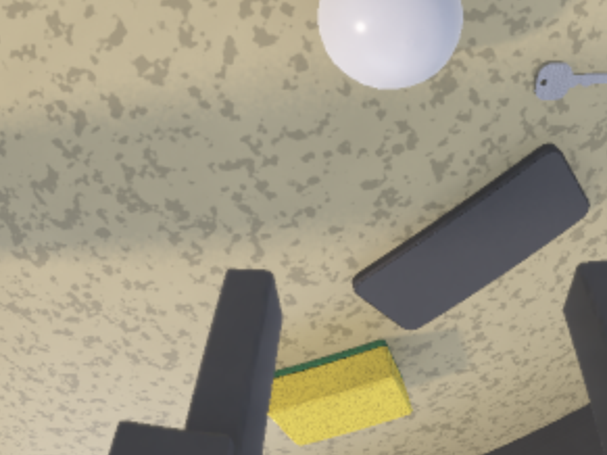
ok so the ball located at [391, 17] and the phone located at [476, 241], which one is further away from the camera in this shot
The more distant is the phone.
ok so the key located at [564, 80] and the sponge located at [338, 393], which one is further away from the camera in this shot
The more distant is the sponge.
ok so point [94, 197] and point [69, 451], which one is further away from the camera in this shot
The more distant is point [69, 451].
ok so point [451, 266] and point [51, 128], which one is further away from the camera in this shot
The more distant is point [451, 266].
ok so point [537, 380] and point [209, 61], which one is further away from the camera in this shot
The more distant is point [537, 380].
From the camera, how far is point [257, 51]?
Estimated at 226 millimetres.
